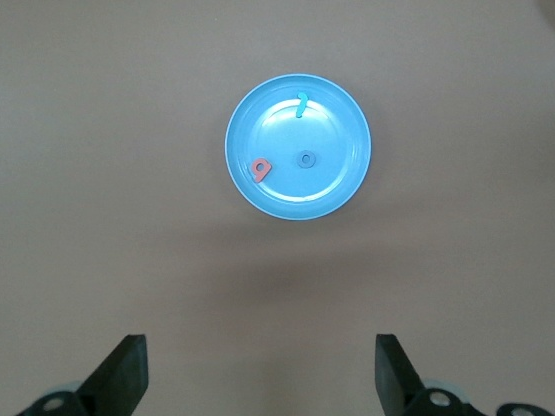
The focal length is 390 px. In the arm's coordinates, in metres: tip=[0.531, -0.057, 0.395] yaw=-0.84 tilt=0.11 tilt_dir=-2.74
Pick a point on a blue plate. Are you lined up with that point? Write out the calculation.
Blue plate: at (339, 122)
Where the gripper would land: (290, 186)
Error right in the picture: about 0.070 m
Error up in the picture: about 0.087 m
Picture right, in the arm's axes = (cos(yaw), sin(yaw)) = (cos(-0.84), sin(-0.84)) = (0.667, -0.745)
Picture up, in the arm's axes = (-sin(yaw), cos(yaw)) = (0.745, 0.667)
Move = error right * picture right + error up * picture up = 0.070 * (0.667, -0.745) + 0.087 * (0.745, 0.667) = (0.112, 0.006) m
New position = tip + move = (0.531, -0.057) + (0.112, 0.006) = (0.643, -0.051) m
Length of the move = sqrt(0.112^2 + 0.006^2) = 0.112 m
Lined up (within 0.02 m)? 0.112 >= 0.02, so no
